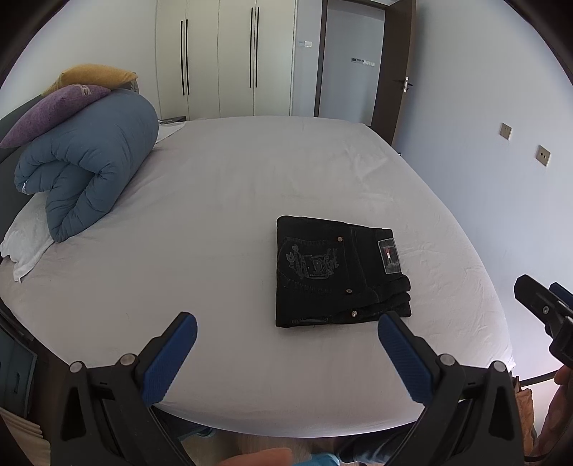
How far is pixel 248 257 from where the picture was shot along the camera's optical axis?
22.47 inches

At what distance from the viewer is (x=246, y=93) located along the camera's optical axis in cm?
231.9

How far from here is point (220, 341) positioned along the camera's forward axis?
16.10 inches

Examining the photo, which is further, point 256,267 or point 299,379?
point 256,267

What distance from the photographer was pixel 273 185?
32.17 inches

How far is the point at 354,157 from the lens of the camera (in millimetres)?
1035

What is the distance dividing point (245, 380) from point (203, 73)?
3151 mm

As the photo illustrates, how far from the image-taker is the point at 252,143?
1.083 metres

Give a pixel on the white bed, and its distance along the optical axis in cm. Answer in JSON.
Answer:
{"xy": [221, 200], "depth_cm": 73.7}

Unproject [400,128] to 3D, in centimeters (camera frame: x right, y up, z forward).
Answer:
(159.0, 163.3, 238.7)

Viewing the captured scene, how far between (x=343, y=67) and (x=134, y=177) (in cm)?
355.6

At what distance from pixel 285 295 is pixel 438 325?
40.7 cm

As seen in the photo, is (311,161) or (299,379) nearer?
(299,379)

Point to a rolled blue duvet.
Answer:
[89,171]

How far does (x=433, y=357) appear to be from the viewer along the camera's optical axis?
0.067 meters

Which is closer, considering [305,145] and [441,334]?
[441,334]

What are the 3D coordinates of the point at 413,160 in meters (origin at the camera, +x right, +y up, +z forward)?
(1.649, 1.114, 2.304)

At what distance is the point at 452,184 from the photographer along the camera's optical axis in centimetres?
170.7

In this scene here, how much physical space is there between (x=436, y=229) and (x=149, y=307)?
97.8cm
